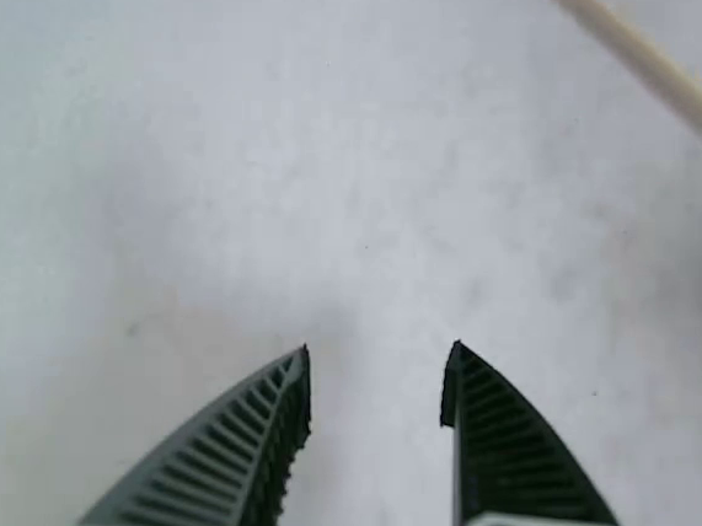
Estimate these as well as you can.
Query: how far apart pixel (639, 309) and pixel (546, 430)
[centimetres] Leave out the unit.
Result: 7.9
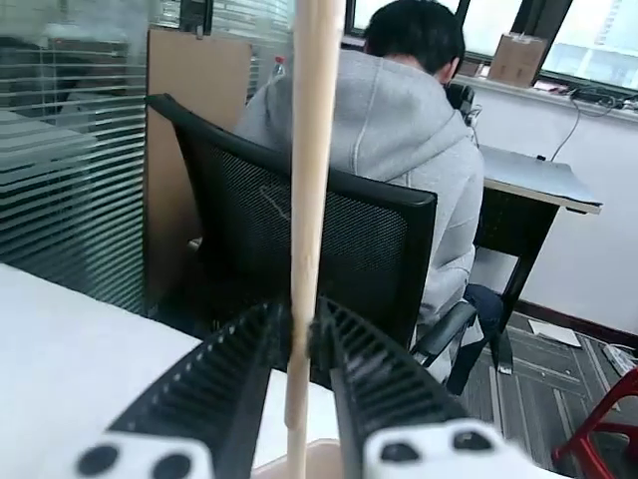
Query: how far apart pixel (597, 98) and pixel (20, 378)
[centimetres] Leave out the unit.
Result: 185.8
